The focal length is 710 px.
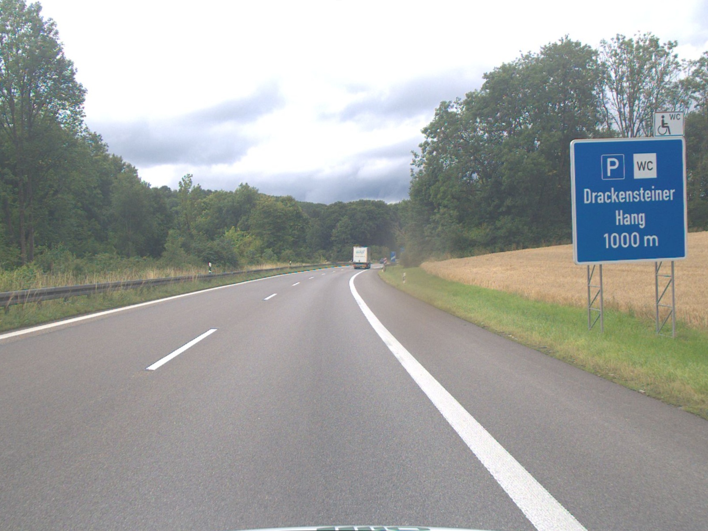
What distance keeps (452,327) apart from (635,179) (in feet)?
19.6

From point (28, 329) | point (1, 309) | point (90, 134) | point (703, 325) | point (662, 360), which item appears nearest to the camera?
point (662, 360)

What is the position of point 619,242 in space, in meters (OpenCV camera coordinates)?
(6.74, -0.56, 18.31)

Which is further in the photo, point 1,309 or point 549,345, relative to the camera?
point 1,309

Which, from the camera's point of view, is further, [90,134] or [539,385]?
[90,134]

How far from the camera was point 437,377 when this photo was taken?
9835mm

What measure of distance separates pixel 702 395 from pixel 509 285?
1243 inches

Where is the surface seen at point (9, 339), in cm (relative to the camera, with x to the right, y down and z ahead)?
(-654, 134, 1342)

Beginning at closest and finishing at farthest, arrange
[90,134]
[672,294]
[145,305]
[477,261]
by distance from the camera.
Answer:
[145,305]
[672,294]
[90,134]
[477,261]

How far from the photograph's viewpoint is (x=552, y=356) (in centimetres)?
1228

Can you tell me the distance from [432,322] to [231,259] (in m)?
45.4

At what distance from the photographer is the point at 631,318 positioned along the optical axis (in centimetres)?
2200

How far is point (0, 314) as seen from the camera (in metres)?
15.6

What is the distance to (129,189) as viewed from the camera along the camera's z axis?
79260 mm

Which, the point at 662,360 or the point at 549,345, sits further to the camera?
the point at 549,345

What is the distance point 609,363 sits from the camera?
10958 mm

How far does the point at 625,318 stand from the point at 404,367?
14.1m

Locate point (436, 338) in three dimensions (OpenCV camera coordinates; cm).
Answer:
(172, 146, 1509)

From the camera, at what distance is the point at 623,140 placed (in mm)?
16726

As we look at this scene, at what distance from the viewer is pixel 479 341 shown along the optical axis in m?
14.5

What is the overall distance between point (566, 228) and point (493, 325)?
3.11 m

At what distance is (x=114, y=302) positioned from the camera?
891 inches

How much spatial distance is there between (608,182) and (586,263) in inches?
80.0
